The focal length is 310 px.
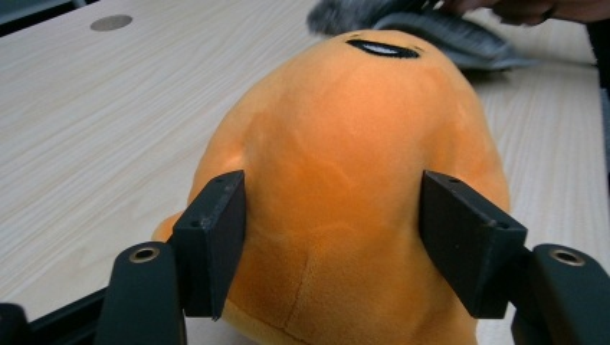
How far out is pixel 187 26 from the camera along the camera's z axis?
372mm

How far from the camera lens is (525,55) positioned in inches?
12.10

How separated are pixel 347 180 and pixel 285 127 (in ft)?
0.08

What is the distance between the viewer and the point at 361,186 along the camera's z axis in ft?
0.28

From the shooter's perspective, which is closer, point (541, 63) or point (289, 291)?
point (289, 291)

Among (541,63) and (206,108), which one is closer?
(206,108)

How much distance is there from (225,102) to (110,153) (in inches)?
3.79

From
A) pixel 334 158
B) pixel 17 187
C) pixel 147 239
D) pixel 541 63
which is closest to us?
pixel 334 158

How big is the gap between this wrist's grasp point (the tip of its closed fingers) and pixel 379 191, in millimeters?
31

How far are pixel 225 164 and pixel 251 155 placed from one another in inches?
0.41

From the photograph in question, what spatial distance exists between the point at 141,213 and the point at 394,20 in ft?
0.78

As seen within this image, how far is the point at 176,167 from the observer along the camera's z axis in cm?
21.8

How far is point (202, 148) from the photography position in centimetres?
23.0

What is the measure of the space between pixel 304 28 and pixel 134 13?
0.23 meters

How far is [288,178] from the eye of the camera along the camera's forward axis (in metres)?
0.09

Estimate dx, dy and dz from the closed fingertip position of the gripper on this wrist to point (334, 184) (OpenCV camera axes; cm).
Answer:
(-0.2, -0.4, -2.9)

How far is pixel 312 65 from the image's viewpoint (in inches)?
3.76

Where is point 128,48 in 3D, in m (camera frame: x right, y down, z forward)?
(-0.193, -0.137, 0.340)

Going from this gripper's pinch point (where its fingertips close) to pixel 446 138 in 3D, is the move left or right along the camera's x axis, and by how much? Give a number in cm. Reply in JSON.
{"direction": "right", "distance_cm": 3.5}

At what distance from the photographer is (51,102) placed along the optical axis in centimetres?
27.5

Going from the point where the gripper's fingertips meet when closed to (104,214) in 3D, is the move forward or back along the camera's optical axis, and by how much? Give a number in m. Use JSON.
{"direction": "forward", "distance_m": 0.079}

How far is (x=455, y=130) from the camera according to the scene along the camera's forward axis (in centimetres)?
9.9

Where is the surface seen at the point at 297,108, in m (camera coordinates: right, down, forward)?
(-0.002, -0.019, 0.090)

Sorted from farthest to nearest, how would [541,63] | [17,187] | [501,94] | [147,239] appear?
[541,63], [501,94], [17,187], [147,239]

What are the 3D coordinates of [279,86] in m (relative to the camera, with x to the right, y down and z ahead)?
(-0.008, -0.027, 0.099)

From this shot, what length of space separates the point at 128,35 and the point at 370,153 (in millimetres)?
388

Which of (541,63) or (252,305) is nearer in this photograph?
(252,305)
